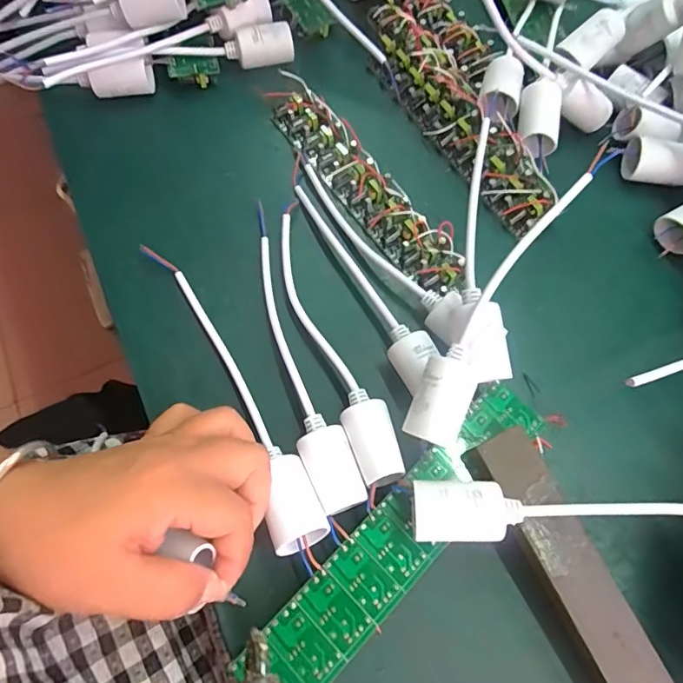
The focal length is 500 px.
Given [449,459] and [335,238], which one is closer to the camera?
[449,459]

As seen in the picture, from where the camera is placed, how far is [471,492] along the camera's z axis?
24.1 centimetres

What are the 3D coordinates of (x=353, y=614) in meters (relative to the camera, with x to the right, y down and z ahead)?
(0.006, 0.134, 0.242)

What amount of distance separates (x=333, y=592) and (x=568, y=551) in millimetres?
119

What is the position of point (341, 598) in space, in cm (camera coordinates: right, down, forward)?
(0.0, 12.7, 24.5)

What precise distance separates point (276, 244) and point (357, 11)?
0.247 m

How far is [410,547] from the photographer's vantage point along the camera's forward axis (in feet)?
0.840

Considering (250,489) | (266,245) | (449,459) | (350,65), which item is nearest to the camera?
(250,489)

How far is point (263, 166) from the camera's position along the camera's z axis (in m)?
0.361

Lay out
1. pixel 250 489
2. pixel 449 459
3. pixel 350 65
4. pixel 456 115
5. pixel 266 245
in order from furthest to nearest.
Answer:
pixel 350 65 > pixel 456 115 > pixel 266 245 > pixel 449 459 > pixel 250 489

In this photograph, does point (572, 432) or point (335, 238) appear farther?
point (335, 238)

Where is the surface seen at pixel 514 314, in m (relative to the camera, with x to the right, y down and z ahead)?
(0.108, -0.017, 0.310)

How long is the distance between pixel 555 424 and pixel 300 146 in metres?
0.265

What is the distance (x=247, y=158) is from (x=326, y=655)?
31.8 cm

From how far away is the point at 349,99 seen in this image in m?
0.416

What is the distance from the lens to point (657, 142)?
348mm

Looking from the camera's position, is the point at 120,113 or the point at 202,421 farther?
the point at 120,113

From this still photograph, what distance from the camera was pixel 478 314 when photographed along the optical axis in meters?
0.266

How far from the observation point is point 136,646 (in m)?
0.246

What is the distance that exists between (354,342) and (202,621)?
19.1 cm

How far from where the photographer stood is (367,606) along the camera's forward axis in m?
0.244

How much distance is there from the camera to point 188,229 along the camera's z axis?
1.137 ft

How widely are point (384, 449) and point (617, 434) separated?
150 millimetres
